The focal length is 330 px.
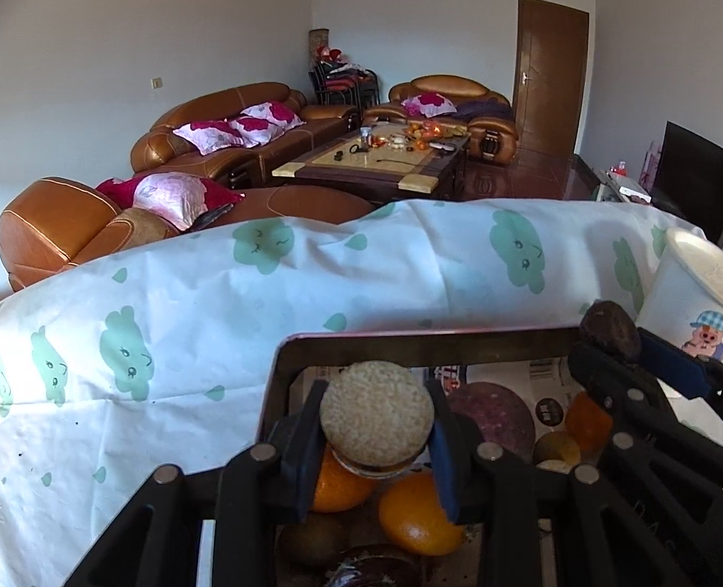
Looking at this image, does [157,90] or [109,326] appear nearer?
[109,326]

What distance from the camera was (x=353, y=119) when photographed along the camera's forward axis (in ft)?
10.351

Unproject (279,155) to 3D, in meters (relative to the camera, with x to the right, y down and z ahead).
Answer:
(-0.592, -0.992, 2.172)

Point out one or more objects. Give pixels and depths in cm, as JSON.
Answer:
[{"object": "greenish-brown kiwi-like fruit", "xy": [313, 542], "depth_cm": 10.2}, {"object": "bright orange", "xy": [418, 517], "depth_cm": 10.0}]

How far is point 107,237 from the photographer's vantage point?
777 mm

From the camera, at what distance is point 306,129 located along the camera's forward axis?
259.4 centimetres

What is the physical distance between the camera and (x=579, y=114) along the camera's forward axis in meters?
3.001

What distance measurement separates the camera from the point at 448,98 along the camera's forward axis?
3.101m

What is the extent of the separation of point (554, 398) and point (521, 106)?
14.182 ft

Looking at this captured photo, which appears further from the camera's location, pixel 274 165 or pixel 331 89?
pixel 331 89

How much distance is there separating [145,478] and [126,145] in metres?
2.678

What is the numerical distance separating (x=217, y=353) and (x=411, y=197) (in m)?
1.238

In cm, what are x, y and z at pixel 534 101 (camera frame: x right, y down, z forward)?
(209.2, -240.6, 315.2)

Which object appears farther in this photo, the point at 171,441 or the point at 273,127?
the point at 273,127

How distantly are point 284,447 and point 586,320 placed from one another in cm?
13.6

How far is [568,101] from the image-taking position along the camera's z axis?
9.720ft

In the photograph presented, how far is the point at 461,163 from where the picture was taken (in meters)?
2.000

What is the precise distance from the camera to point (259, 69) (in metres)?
2.857
